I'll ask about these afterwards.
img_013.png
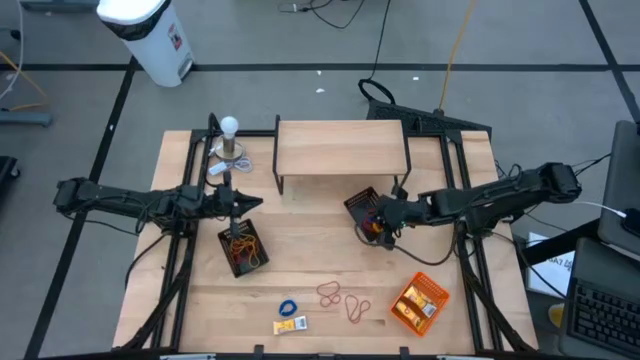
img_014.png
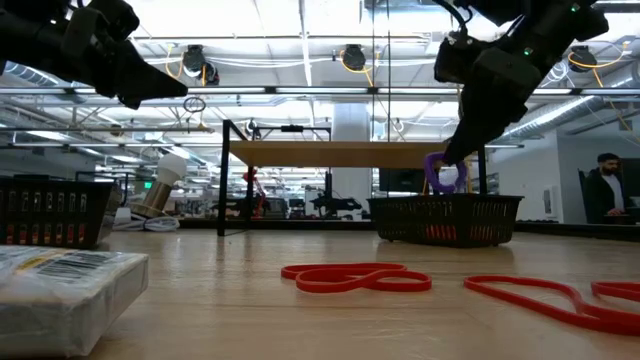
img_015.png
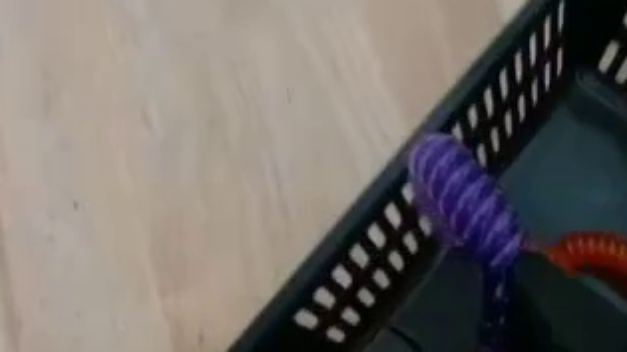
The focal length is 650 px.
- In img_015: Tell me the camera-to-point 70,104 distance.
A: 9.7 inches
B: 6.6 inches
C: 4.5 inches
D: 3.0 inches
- A
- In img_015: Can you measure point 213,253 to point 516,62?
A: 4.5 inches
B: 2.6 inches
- A
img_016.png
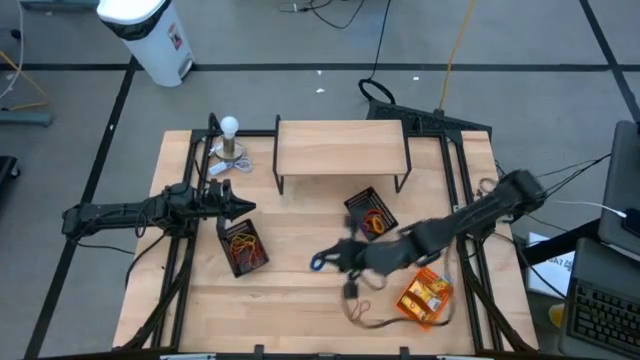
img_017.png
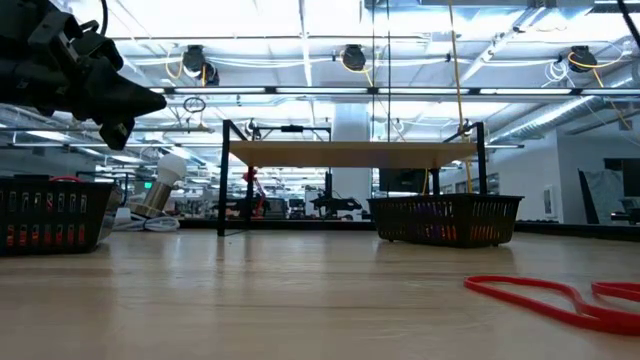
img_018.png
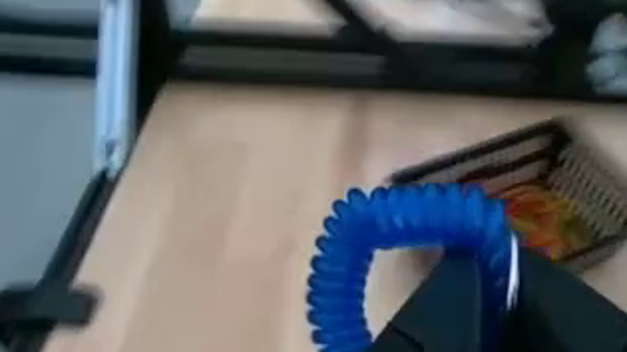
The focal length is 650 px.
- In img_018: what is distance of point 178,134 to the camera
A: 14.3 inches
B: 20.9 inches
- B
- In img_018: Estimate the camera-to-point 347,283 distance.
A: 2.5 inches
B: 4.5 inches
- B
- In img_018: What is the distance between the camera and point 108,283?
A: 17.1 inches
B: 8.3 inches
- A
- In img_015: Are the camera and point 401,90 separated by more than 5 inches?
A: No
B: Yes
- B
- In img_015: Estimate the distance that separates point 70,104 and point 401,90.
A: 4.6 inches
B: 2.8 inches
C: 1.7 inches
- A
